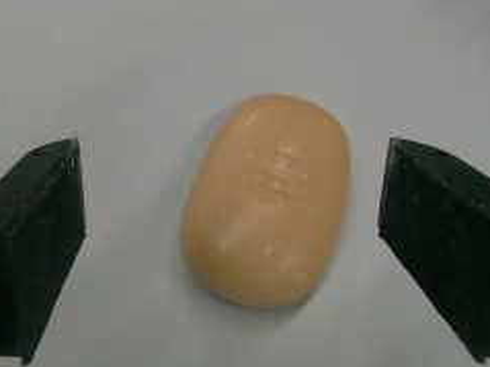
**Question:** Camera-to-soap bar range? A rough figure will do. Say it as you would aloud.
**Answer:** seventeen centimetres

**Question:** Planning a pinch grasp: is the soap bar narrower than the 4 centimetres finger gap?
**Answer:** no

